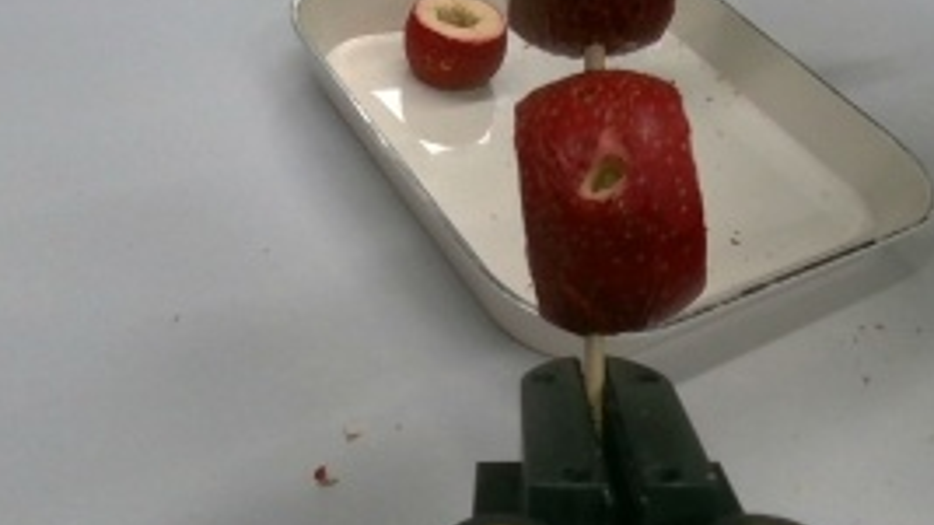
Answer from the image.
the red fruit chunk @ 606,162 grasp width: 0.8in
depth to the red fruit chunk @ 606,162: 3.1in
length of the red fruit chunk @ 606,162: 1.1in
